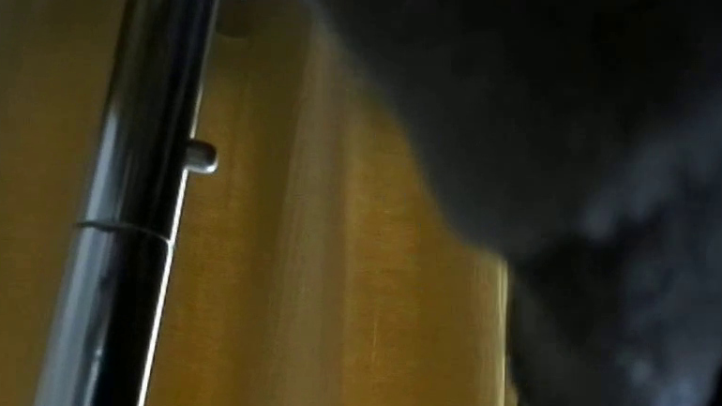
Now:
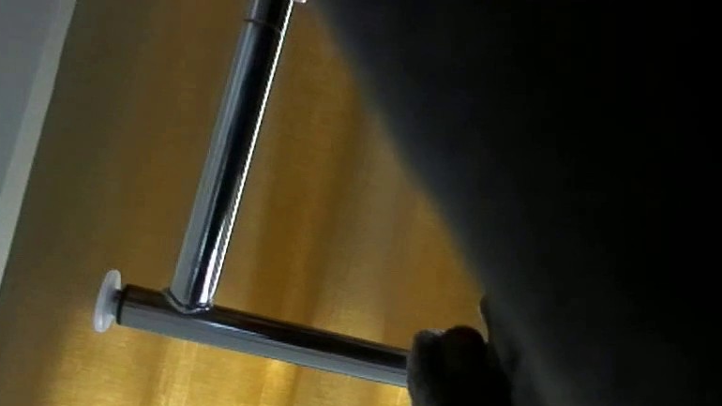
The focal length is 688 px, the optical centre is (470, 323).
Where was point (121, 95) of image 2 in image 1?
out of view
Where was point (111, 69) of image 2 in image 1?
out of view
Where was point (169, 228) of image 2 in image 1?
out of view
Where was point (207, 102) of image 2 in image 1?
[52, 299]
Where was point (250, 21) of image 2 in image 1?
[89, 224]
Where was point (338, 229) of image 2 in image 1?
out of view
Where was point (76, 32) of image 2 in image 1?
out of view
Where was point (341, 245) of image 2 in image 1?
out of view
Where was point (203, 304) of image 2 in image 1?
out of view
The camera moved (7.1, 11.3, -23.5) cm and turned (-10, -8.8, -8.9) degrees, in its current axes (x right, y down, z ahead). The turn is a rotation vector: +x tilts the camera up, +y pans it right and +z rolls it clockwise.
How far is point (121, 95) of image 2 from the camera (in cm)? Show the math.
Same point in image 1: out of view, so can't triangulate
Depth: about 115.7 cm
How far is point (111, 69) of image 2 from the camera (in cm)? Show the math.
Same point in image 1: out of view, so can't triangulate
Depth: about 115.5 cm
